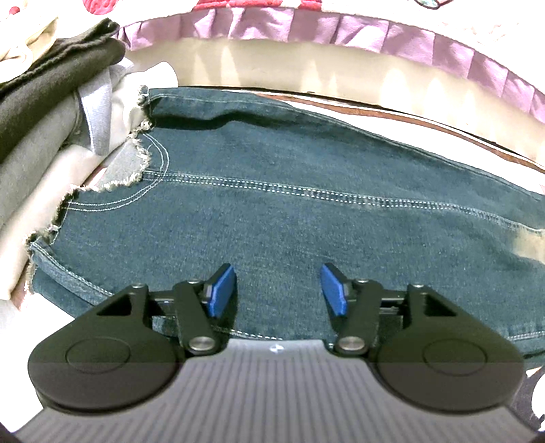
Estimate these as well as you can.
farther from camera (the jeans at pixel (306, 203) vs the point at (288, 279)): jeans at pixel (306, 203)
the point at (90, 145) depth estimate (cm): 22
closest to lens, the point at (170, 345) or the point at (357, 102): point at (170, 345)
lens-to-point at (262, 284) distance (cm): 15
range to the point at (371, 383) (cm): 5
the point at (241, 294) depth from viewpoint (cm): 15
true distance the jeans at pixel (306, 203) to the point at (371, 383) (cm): 15
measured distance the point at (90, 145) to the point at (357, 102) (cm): 35
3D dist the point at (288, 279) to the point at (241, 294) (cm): 3
